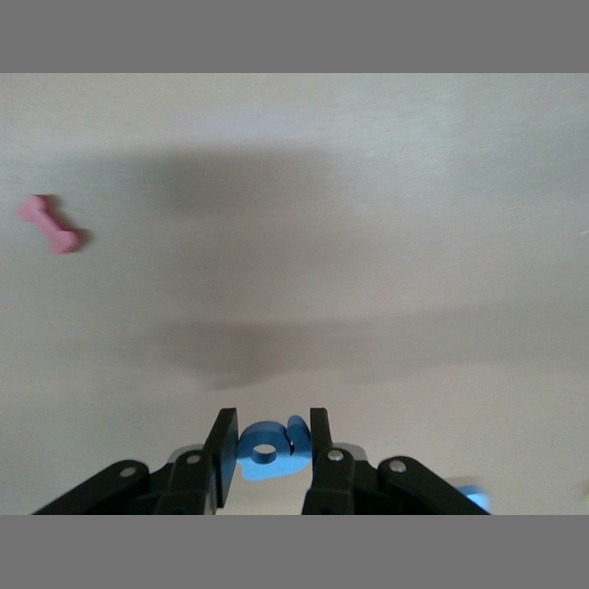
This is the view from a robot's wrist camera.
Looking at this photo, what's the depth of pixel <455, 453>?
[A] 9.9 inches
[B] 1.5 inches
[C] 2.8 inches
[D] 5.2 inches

[A]

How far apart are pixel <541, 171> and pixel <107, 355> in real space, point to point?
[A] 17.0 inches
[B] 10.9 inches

[B]

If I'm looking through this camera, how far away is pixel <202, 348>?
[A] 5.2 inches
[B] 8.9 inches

[B]

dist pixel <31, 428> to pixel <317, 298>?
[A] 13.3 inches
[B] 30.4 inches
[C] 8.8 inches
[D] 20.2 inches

[C]

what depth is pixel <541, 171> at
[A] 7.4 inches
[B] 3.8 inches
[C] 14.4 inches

[A]

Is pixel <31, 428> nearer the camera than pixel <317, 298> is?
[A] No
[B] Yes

[A]

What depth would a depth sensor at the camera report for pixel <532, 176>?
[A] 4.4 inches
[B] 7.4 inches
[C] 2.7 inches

[B]

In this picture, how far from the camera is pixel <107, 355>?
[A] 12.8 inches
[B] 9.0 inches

[B]

